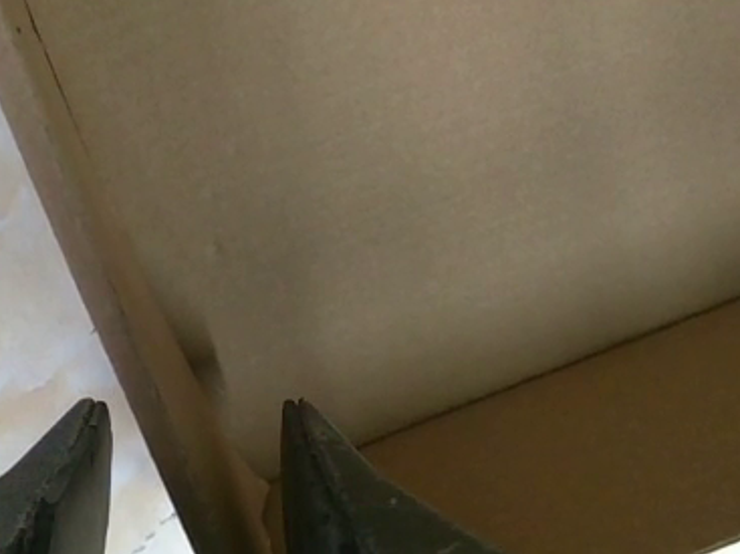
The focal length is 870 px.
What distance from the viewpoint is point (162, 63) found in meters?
0.138

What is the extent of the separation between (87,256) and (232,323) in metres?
0.042

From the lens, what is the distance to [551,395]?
0.178m

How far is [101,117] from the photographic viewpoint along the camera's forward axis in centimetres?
13.6

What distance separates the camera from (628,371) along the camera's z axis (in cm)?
18.0

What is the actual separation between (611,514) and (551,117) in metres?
0.070

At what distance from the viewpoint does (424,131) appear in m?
0.158

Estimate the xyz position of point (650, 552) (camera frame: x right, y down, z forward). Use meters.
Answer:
(0.044, 0.045, 0.150)

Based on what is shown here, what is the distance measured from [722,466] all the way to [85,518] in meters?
0.110

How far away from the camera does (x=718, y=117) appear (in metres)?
0.178

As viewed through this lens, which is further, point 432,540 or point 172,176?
point 172,176

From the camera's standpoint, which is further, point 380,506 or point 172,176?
point 172,176

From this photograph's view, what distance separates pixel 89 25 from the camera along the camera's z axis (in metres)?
0.133

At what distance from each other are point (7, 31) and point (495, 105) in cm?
8.4

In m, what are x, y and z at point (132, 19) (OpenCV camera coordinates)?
(-0.038, -0.041, 0.135)

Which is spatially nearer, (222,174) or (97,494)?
(97,494)

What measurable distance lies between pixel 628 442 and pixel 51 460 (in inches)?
4.19

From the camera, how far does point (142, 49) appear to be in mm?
137

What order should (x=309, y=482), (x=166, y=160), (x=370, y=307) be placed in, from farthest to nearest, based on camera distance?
(x=370, y=307) → (x=166, y=160) → (x=309, y=482)

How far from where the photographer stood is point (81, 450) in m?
0.110

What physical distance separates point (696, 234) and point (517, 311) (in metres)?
0.038

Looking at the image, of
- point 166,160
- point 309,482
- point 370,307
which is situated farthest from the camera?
point 370,307

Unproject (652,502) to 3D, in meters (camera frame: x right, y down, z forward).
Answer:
(0.046, 0.038, 0.157)
